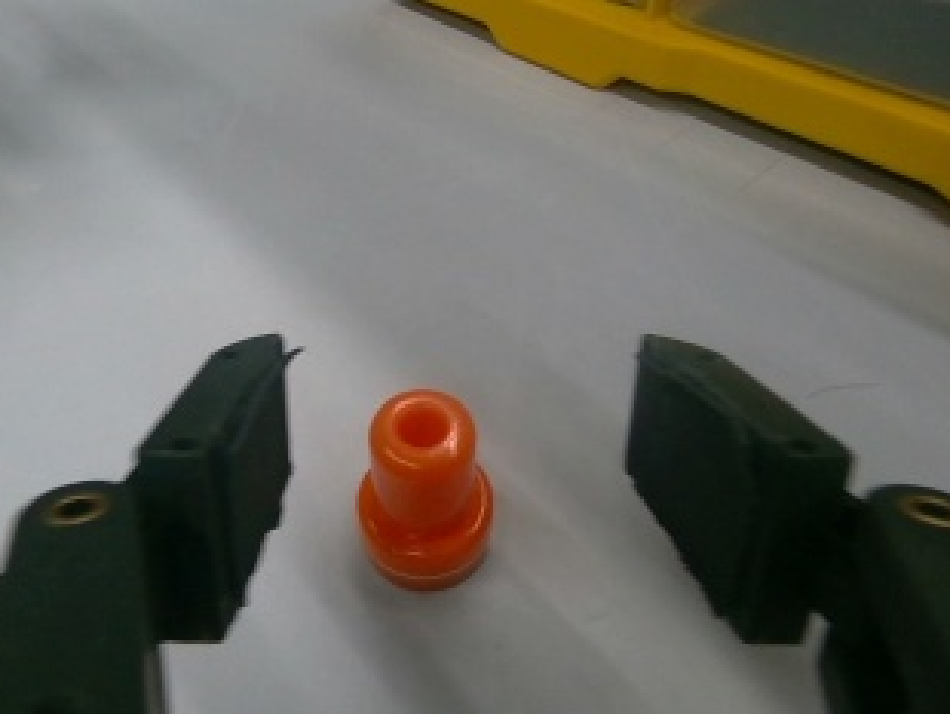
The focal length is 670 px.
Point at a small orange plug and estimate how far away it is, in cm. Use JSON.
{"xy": [427, 491], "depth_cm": 11.0}
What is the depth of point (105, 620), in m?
0.055
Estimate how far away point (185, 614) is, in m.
0.075
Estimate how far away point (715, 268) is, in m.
0.181
